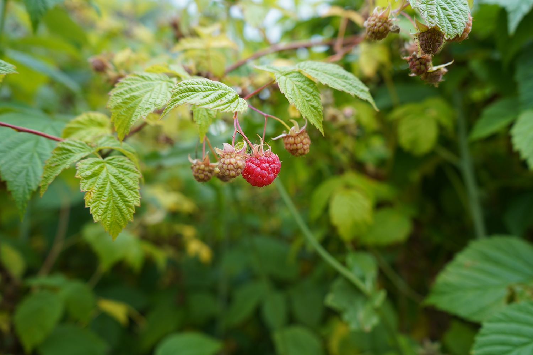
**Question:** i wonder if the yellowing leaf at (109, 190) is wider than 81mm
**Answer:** no

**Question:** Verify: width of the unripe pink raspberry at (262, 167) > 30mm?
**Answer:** no

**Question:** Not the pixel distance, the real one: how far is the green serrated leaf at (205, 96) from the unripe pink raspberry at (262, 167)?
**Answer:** 42mm

